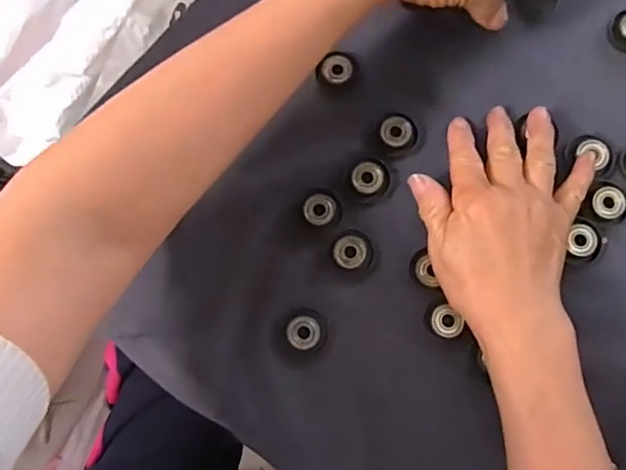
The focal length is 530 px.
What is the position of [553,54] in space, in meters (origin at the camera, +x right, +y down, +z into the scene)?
(0.174, -0.131, 0.383)

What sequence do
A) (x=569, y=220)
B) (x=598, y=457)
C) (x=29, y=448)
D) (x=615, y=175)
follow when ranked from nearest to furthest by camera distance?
(x=598, y=457) → (x=569, y=220) → (x=615, y=175) → (x=29, y=448)

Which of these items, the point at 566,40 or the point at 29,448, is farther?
the point at 29,448

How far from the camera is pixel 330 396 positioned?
0.348 meters

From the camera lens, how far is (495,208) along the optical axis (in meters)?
0.315

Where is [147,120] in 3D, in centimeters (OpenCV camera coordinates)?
(-8.0, -5.6, 25.7)

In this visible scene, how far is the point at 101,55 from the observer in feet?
1.080

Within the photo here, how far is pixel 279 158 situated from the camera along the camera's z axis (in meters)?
0.362

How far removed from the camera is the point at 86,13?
0.311m

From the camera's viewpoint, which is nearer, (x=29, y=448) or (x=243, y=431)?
(x=243, y=431)

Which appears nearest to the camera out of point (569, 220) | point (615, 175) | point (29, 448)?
point (569, 220)

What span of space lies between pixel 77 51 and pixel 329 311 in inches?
8.93

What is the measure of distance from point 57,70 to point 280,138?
0.483 ft

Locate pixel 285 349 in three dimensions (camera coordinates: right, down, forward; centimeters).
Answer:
(-1.8, 7.5, 34.8)

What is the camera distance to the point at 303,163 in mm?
364

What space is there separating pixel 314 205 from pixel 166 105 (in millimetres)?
129

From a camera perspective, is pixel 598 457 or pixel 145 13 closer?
pixel 598 457

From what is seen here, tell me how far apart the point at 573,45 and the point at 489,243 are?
0.181 m

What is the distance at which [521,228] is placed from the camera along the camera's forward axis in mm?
312

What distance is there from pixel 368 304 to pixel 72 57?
24.4 centimetres

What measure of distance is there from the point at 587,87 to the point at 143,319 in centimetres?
35.4

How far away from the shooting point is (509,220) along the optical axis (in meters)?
0.313

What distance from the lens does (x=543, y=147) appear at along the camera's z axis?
34.8 cm
